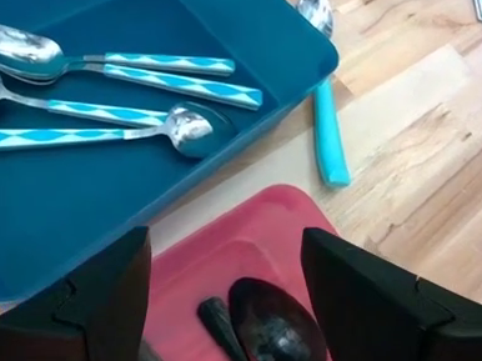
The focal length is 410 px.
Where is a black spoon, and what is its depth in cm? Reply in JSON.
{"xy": [279, 332], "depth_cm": 23.6}
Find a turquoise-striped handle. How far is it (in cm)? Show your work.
Location: (234, 95)
Edge pixels: (104, 67), (262, 101)
Size in the image = sqrt((262 - 104)^2 + (101 - 67)^2) = 162 px
Physical size ≈ 12.0 cm
Distance from the camera = focal length * physical size / size in the image = 410 * 12.0 / 162 = 30.4 cm
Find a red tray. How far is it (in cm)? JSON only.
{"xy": [245, 245], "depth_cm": 27.0}
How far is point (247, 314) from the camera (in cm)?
24.2
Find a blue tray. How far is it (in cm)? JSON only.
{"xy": [24, 212], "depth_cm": 24.9}
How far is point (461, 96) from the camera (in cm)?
37.9
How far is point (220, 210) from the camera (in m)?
0.28
